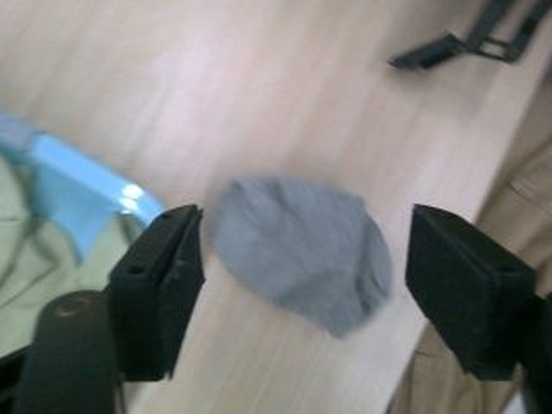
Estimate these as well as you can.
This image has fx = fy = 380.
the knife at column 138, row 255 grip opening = Not in frame
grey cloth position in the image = column 295, row 250
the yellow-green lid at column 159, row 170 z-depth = Not visible
